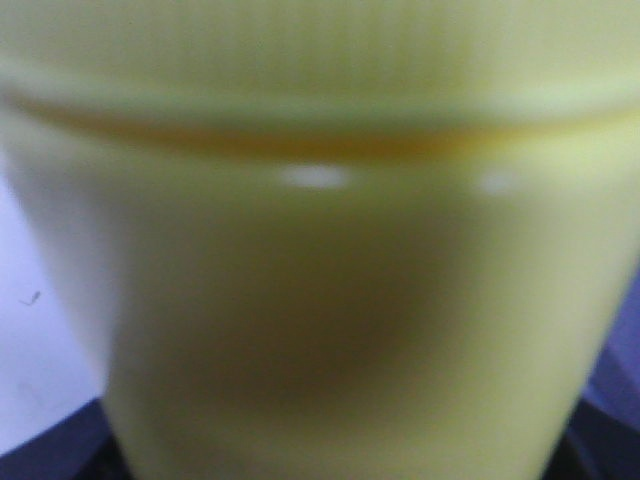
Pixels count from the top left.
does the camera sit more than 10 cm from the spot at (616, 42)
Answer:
yes
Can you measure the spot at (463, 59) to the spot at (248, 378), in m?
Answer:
0.116
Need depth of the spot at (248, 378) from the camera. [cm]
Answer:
9.4
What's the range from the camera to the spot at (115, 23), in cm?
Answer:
15.1
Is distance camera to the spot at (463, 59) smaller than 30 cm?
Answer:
yes
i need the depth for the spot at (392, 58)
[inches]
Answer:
5.9
